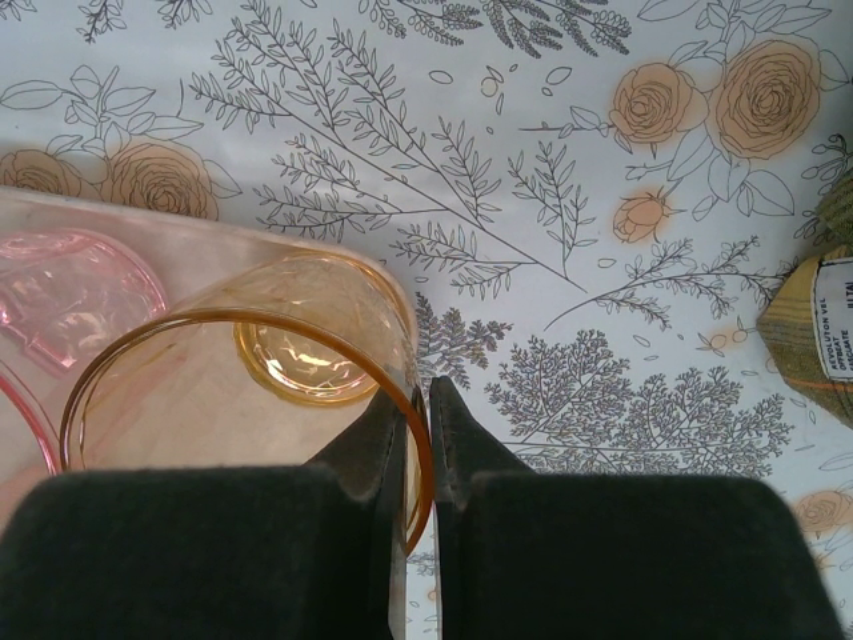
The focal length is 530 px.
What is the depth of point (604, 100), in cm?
17.9
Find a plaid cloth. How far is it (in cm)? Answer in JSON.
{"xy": [787, 326], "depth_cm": 19.9}
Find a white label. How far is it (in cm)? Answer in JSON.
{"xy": [833, 279], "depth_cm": 17.8}
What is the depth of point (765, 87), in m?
0.180
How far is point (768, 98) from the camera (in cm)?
18.1
